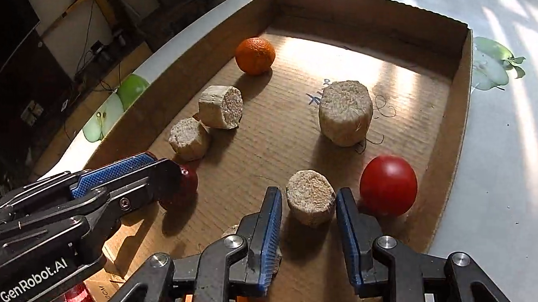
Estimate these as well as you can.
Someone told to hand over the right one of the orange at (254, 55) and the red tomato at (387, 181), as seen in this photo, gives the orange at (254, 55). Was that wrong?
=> yes
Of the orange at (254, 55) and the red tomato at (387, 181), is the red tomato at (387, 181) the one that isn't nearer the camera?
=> no
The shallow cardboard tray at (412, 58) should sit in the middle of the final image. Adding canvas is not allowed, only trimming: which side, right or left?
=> left
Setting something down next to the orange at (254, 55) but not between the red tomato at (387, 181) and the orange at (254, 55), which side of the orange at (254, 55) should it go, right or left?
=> left
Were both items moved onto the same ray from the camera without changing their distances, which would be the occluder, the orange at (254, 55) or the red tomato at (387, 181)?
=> the red tomato
